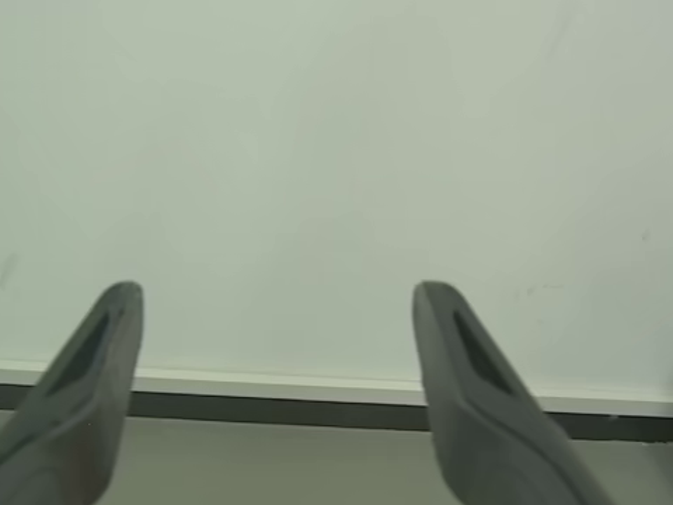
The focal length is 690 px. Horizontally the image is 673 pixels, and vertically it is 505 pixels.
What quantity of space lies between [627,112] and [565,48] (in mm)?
92

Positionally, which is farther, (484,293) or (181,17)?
(484,293)

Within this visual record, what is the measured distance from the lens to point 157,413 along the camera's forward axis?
2.607 feet

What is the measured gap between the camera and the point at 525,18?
0.625 m

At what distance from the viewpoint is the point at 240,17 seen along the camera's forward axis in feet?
1.974

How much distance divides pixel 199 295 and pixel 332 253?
0.149 meters

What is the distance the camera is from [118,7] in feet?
1.928

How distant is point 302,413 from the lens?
2.674ft

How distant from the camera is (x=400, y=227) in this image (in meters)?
0.708

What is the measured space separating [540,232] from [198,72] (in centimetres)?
37.8

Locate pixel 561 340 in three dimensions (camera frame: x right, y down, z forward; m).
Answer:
(0.255, 0.100, 0.790)

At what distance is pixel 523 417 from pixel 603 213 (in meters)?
0.674

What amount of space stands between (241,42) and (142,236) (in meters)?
0.218

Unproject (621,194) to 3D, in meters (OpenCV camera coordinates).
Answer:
(0.287, -0.058, 0.712)

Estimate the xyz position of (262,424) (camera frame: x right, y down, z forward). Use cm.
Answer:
(-8.7, 20.9, 81.8)

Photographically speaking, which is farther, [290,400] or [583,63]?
[290,400]

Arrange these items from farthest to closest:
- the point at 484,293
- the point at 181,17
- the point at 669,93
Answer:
the point at 484,293 → the point at 669,93 → the point at 181,17

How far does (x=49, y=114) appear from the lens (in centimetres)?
62.1

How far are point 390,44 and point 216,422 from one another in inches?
18.68

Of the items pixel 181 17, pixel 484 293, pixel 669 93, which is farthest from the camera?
pixel 484 293

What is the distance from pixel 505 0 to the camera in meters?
0.617

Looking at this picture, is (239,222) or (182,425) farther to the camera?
(182,425)

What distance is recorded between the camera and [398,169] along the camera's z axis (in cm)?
67.9
